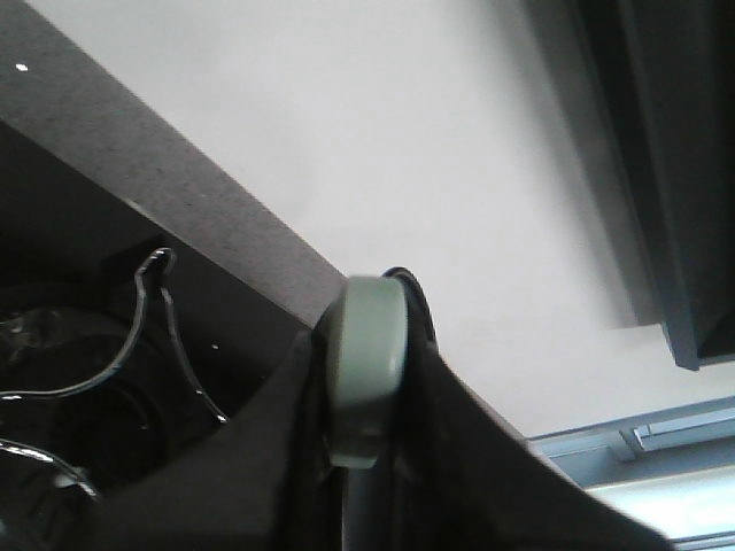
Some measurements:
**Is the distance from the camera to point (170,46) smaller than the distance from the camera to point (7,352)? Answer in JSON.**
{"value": false}

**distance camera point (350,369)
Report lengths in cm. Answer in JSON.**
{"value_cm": 10.6}

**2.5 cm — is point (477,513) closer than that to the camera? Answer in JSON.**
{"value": false}

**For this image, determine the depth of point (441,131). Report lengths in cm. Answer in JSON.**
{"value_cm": 46.9}

